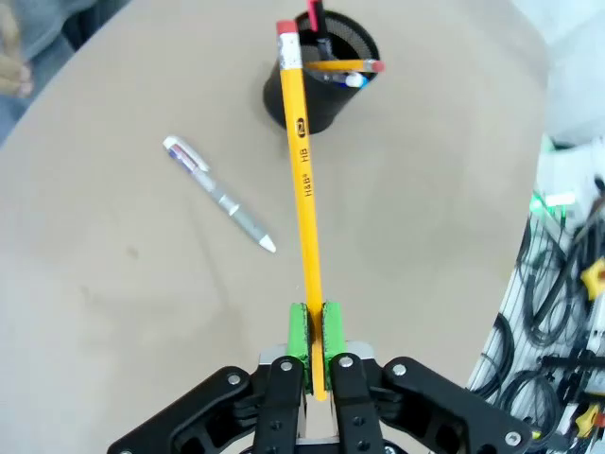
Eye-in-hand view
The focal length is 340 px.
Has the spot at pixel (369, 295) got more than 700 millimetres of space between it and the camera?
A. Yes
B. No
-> B
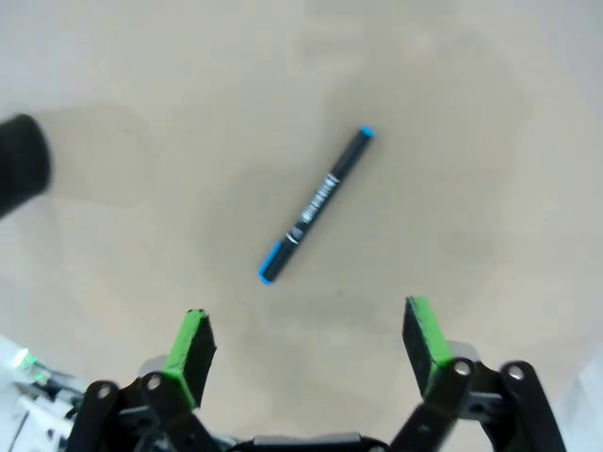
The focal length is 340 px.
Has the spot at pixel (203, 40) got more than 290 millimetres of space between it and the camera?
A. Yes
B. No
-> B
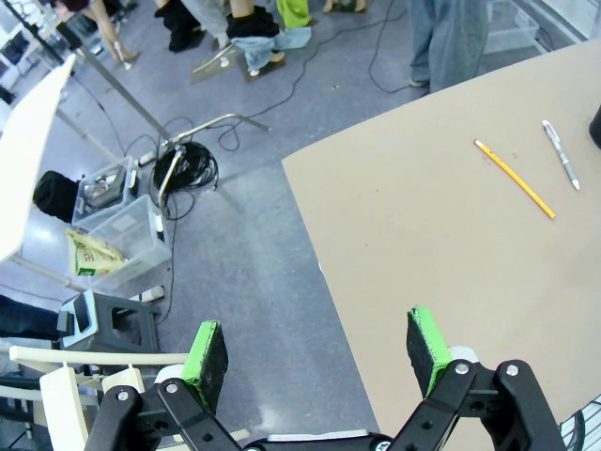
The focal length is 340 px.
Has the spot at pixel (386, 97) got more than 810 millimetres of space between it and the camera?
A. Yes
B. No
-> A
